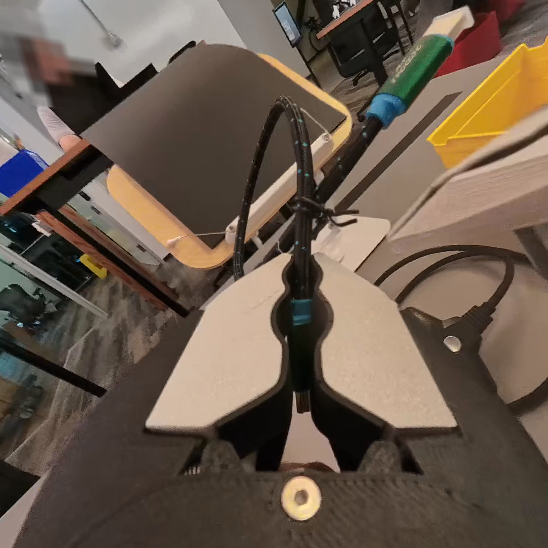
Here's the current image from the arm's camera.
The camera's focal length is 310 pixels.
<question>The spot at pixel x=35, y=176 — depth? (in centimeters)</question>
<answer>Roughly 150.2 cm.</answer>
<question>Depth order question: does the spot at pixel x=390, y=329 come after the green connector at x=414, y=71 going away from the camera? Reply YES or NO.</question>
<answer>NO</answer>
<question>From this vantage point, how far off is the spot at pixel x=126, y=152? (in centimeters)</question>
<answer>Approximately 51.5 cm.</answer>
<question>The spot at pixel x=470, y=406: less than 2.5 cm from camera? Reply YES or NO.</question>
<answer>NO</answer>
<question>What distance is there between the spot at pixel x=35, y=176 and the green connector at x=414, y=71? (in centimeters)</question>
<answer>That's roughly 180.4 cm.</answer>
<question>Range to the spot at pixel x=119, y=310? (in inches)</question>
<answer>It's 156.3 in away.</answer>
